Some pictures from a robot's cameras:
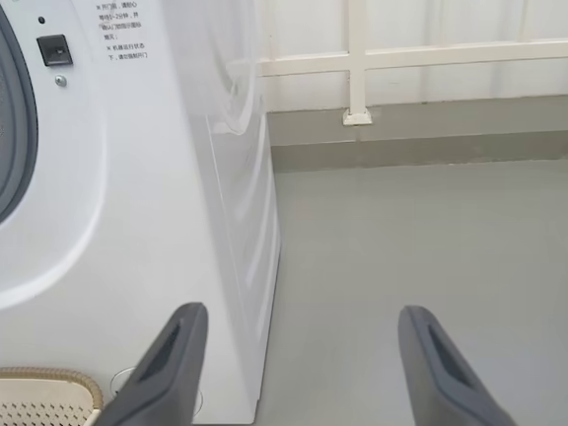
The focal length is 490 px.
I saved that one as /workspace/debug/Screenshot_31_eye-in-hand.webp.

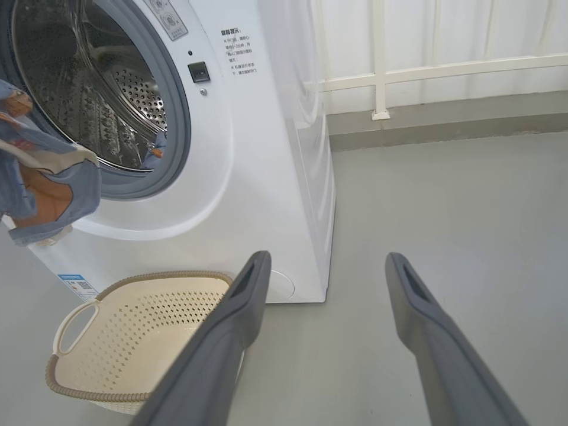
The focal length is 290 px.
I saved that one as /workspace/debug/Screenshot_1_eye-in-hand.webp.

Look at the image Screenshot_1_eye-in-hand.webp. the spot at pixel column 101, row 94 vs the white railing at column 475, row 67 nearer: The spot at pixel column 101, row 94.
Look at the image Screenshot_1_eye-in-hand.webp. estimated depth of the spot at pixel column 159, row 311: 63 cm.
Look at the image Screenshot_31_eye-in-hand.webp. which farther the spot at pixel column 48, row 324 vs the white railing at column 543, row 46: The white railing at column 543, row 46.
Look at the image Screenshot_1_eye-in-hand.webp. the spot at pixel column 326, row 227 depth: 63 cm.
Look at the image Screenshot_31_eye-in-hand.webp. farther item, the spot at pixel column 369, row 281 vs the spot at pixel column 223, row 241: The spot at pixel column 369, row 281.
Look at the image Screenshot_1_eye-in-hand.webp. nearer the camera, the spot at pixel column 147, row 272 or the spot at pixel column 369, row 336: The spot at pixel column 369, row 336.
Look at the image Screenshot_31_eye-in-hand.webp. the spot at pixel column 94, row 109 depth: 39 cm.
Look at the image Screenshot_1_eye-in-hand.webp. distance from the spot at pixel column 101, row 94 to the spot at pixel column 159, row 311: 47 cm.
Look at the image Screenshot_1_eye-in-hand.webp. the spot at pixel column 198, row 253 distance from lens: 54 cm.
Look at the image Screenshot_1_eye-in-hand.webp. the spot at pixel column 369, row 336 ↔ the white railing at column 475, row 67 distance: 98 cm.
